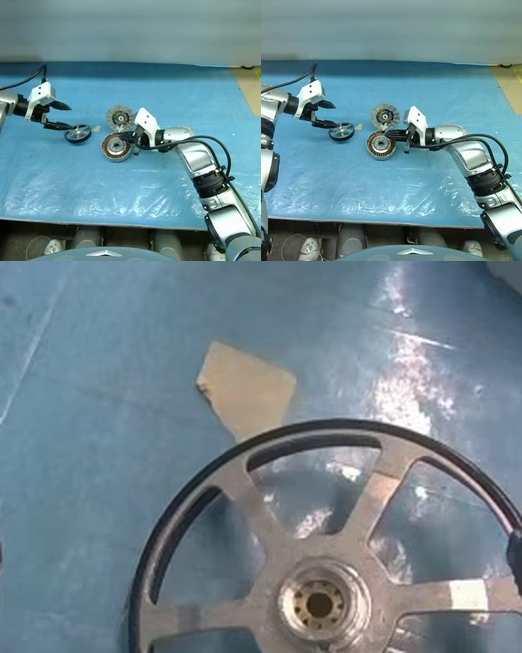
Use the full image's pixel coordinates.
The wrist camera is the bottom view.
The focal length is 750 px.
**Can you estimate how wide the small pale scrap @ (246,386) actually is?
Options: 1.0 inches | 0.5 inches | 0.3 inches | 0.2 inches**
1.0 inches

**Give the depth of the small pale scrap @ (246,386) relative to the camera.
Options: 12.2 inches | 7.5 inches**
7.5 inches

